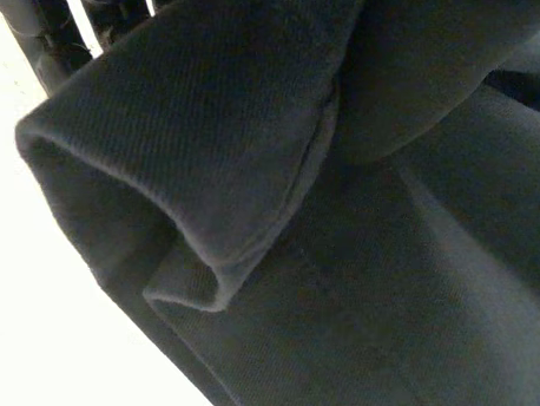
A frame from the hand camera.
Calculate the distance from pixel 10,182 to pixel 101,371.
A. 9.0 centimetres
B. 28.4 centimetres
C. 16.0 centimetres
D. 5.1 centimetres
B.
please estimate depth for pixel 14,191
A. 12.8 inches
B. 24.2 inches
B.
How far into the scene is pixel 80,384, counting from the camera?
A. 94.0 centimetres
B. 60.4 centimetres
B.
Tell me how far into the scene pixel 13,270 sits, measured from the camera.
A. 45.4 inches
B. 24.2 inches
B.
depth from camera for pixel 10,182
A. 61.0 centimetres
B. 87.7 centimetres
A.
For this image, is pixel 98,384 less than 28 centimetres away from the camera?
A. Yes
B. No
B.
